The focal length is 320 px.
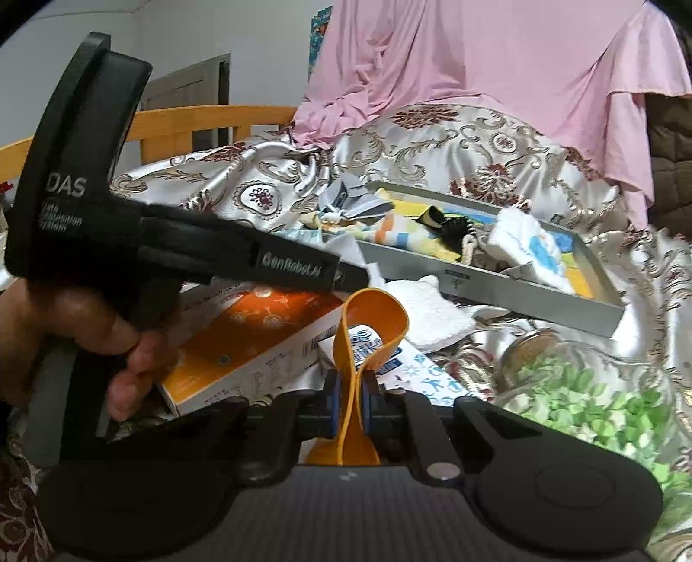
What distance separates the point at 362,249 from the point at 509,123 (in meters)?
0.550

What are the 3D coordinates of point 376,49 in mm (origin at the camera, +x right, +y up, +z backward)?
(93, 884, -870)

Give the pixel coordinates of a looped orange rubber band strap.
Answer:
(374,320)

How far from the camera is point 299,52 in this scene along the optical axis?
3.399 feet

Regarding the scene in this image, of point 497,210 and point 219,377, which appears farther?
point 497,210

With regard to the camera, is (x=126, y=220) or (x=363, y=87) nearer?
(x=126, y=220)

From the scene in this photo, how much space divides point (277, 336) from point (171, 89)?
1987 mm

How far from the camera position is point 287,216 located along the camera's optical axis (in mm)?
411

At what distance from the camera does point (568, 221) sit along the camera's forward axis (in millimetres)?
449

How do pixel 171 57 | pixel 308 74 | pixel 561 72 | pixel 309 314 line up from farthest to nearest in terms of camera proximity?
pixel 171 57, pixel 308 74, pixel 561 72, pixel 309 314

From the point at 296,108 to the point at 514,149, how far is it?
0.648m

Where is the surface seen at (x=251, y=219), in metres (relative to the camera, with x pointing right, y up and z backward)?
(-0.119, 0.098, -0.366)

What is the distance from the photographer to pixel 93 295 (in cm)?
8.4

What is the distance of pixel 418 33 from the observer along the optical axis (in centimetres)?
78.2

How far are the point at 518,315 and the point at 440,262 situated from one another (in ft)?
0.324

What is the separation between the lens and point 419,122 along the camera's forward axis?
0.599 meters

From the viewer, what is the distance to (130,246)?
0.081m

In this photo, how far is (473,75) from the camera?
2.433ft
